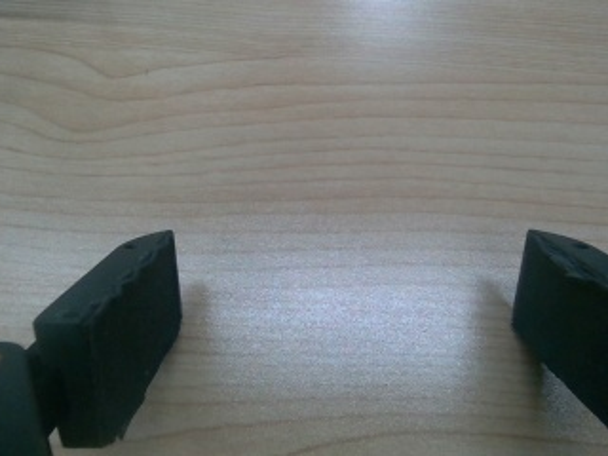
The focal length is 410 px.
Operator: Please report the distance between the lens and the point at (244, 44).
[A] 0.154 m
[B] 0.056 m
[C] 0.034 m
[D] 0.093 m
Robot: A
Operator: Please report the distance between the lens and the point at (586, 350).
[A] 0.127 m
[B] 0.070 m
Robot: B
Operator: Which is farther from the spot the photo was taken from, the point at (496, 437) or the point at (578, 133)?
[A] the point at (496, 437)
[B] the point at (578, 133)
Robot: B
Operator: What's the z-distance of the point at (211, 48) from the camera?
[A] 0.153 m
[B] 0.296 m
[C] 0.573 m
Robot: A
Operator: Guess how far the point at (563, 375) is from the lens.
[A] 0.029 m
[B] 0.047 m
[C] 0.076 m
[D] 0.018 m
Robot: C
